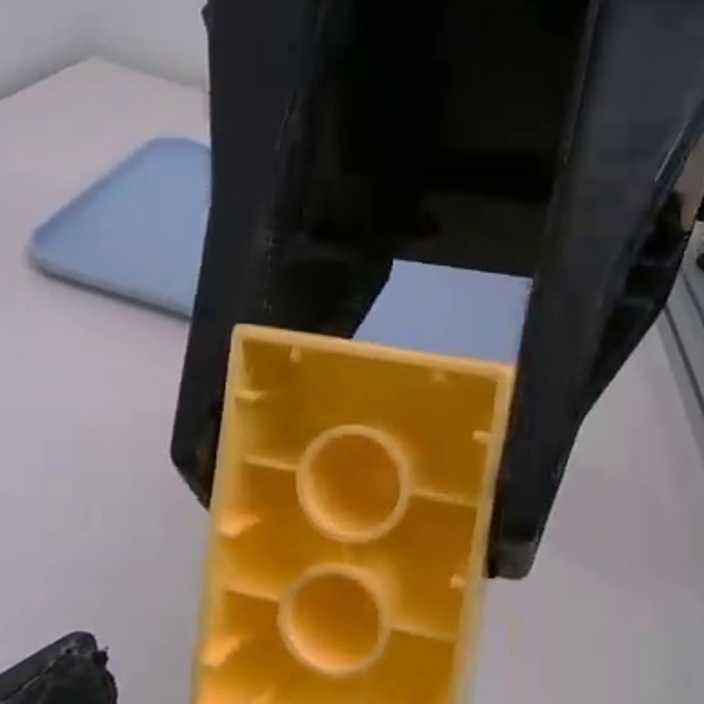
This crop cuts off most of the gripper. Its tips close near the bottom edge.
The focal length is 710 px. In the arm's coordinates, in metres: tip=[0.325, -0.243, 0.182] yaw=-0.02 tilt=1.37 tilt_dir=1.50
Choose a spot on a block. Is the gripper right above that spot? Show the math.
Block: pixel (342, 553)
Where the gripper would land: (412, 675)
Gap right in the picture ≈ -0.013 m
Gap up in the picture ≈ 0.002 m
Picture right, in the arm's axes = (cos(yaw), sin(yaw)) = (cos(-0.02), sin(-0.02)) = (1.000, -0.020)
Picture up, in the arm's axes = (-sin(yaw), cos(yaw)) = (0.020, 1.000)
Move = gap right × picture right + gap up × picture up = -0.013 × (1.000, -0.020) + 0.002 × (0.020, 1.000) = (-0.013, 0.002) m
New position = tip + move = (0.325, -0.243) + (-0.013, 0.002) = (0.312, -0.241) m
Length of the move = √((-0.013)² + 0.002²) = 0.013 m
Lined up (within 0.02 m)? 0.013 < 0.02, so yes
